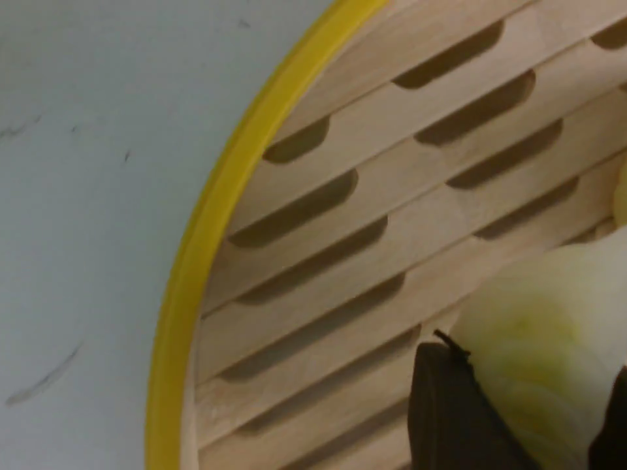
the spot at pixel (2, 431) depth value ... 17.4 cm
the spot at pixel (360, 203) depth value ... 15.8 cm
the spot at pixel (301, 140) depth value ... 15.7 cm
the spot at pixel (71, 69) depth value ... 17.8 cm
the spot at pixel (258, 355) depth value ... 15.6 cm
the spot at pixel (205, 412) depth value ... 15.4 cm
